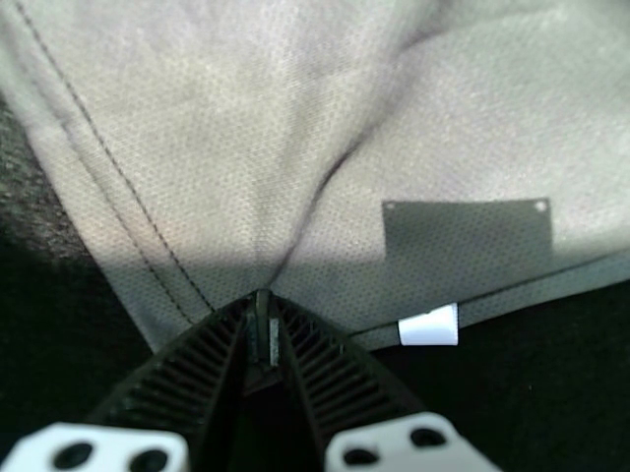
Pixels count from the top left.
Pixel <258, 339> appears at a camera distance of 0.138 m.
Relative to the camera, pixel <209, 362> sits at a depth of 0.111 m.
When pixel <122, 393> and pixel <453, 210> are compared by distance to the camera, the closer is pixel <122, 393>.
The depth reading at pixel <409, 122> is 0.146 m.
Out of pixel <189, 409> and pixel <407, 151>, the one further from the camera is pixel <407, 151>.
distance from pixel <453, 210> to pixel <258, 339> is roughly 0.075 m
